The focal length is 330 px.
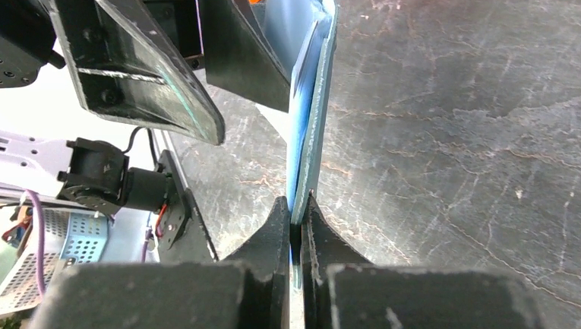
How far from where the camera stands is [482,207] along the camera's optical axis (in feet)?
0.552

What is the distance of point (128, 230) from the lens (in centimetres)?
67.6

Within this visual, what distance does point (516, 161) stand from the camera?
16.1cm

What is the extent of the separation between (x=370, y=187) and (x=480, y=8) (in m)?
0.130

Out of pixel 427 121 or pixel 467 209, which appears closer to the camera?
pixel 467 209

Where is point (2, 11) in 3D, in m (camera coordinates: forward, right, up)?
(0.220, -0.188, 0.100)

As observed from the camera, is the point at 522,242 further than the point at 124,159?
No

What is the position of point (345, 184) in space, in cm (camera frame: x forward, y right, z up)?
(24.8, 4.2, -1.5)

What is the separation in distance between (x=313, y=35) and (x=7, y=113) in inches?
30.16

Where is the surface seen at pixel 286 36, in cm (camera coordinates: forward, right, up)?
(17.8, -0.2, 6.9)

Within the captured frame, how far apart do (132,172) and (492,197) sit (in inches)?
18.40

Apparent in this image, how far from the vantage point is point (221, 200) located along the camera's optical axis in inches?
15.72

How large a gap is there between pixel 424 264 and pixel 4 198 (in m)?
0.854

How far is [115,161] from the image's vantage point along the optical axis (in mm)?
463

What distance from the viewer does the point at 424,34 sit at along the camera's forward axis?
223 mm

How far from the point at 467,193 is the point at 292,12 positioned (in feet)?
0.444

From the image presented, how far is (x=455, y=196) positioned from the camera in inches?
7.11

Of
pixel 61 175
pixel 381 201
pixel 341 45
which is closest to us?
pixel 381 201

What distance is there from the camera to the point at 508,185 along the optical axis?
0.528ft

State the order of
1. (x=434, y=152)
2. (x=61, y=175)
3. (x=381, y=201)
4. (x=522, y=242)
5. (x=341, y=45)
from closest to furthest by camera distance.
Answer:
(x=522, y=242)
(x=434, y=152)
(x=381, y=201)
(x=341, y=45)
(x=61, y=175)

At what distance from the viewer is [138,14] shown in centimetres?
14.0

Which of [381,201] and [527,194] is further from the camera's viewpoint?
[381,201]

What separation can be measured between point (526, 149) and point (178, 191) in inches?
17.36
